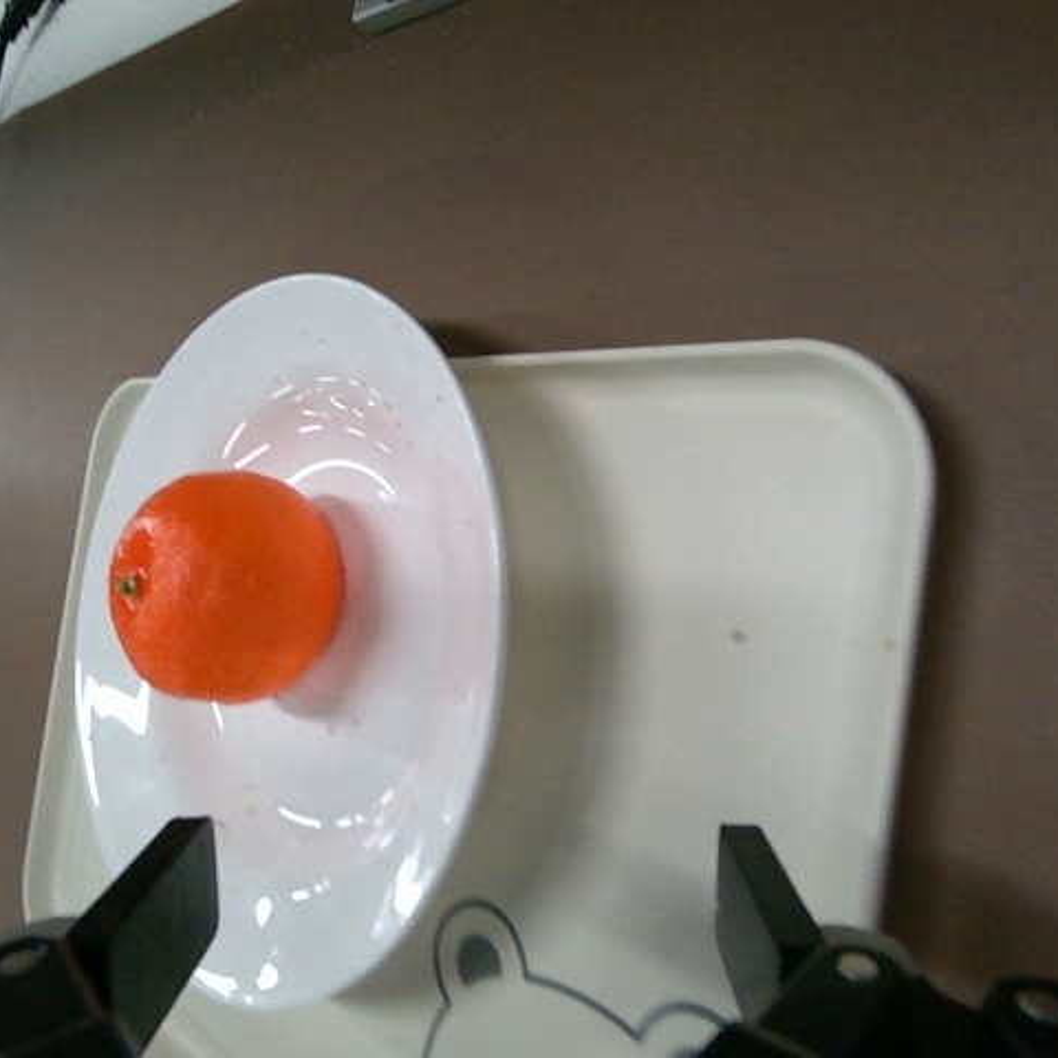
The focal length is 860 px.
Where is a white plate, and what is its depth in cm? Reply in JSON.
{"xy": [459, 510], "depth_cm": 23.1}
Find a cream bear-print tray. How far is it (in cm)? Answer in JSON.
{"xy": [746, 571], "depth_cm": 20.1}
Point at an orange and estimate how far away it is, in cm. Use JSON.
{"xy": [228, 585], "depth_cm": 24.4}
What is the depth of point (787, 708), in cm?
19.0
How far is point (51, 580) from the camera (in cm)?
44.7
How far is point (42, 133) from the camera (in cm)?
54.2
